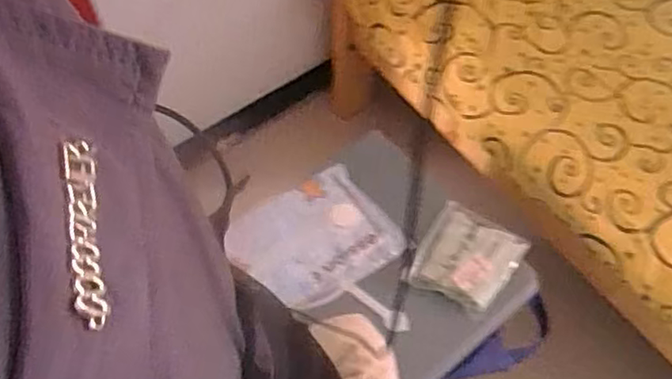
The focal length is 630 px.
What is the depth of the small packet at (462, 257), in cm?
98.3
